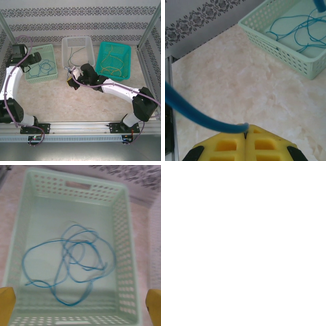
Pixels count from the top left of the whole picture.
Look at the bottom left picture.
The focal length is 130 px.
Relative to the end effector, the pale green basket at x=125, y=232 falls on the right.
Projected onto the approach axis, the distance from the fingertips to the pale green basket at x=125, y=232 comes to 23.4 cm.
